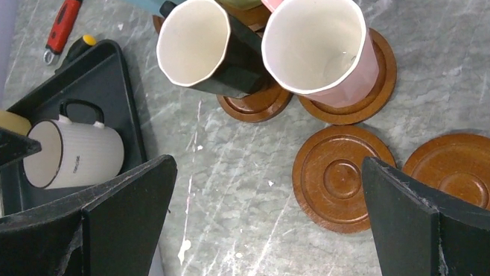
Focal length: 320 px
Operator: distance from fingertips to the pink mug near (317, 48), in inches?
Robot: 7.5 inches
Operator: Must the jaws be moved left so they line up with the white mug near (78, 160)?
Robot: yes
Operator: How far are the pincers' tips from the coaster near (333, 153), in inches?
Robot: 7.9 inches
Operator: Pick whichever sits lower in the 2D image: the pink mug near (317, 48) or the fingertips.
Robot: the fingertips
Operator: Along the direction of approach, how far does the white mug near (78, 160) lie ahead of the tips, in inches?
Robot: 5.6 inches
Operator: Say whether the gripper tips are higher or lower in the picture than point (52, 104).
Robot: lower
